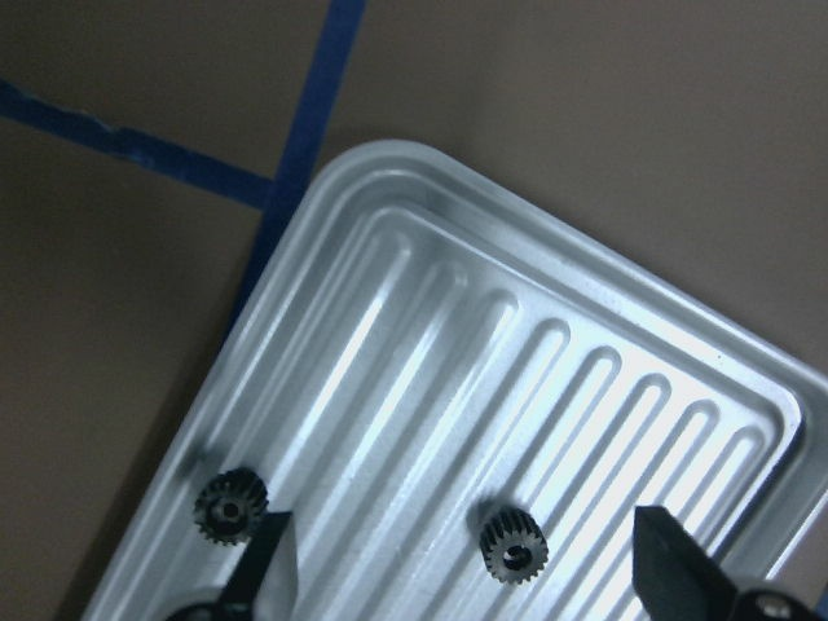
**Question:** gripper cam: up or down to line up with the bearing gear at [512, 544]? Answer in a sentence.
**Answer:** As shown by the wrist cam, the gripper reaches the bearing gear at [512, 544] in aim by moving down.

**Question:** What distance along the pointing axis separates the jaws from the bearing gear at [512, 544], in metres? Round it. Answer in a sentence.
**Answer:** In the pointing direction, the distance still to close between the jaws and the bearing gear at [512, 544] is 0.04 meters.

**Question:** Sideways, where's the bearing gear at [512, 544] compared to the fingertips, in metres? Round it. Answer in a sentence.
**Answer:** The lateral move that lines the hand up with the bearing gear at [512, 544] is 0.02 meters right.

